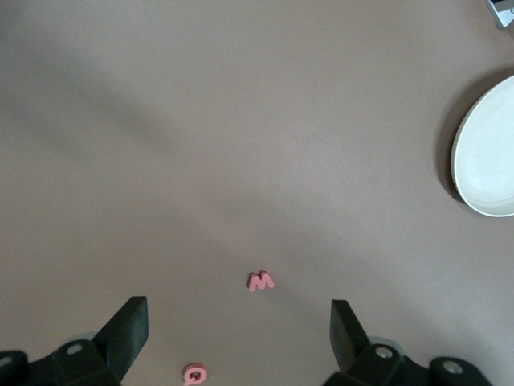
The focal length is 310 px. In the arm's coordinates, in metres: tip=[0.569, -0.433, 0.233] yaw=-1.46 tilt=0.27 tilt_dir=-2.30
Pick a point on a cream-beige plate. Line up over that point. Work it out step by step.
Cream-beige plate: pixel (486, 153)
Spot straight below the gripper: (215, 193)
Error right in the picture: about 0.381 m
Error up in the picture: about 0.034 m
Picture right, in the arm's axes = (cos(yaw), sin(yaw)) = (cos(-1.46), sin(-1.46)) = (0.111, -0.994)
Picture up, in the arm's axes = (-sin(yaw), cos(yaw)) = (0.994, 0.111)
Move = error right * picture right + error up * picture up = 0.381 * (0.111, -0.994) + 0.034 * (0.994, 0.111) = (0.076, -0.375) m
Target = tip + move = (0.569, -0.433) + (0.076, -0.375) = (0.645, -0.808) m
Distance to move = sqrt(0.076^2 + (-0.375)^2) = 0.383 m
Lined up before moving (within 0.02 m)? 0.383 >= 0.02, so no
